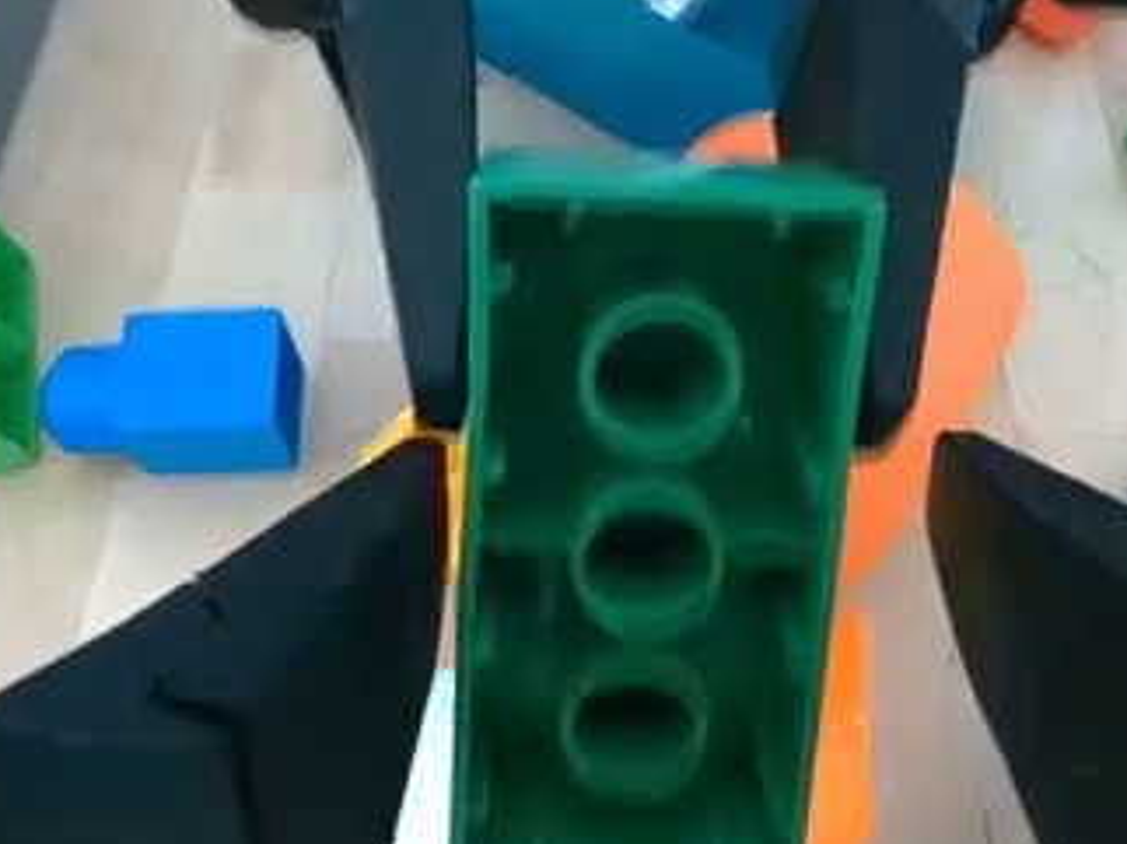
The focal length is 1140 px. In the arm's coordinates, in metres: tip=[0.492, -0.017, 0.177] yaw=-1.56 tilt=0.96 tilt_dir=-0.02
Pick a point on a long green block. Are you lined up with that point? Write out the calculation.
Long green block: at (656, 513)
Where the gripper would land if lowered vertically: (680, 472)
Error right in the picture ≈ -0.004 m
Error up in the picture ≈ -0.007 m
Picture right, in the arm's axes = (cos(yaw), sin(yaw)) = (cos(-1.56), sin(-1.56)) = (0.011, -1.000)
Picture up, in the arm's axes = (-sin(yaw), cos(yaw)) = (1.000, 0.011)
Move = error right × picture right + error up × picture up = -0.004 × (0.011, -1.000) + (-0.007) × (1.000, 0.011) = (-0.007, 0.004) m
New position = tip + move = (0.492, -0.017) + (-0.007, 0.004) = (0.485, -0.013) m
Distance to move = √((-0.007)² + 0.004²) = 0.008 m
Lined up (within 0.02 m)? 0.008 < 0.02, so yes
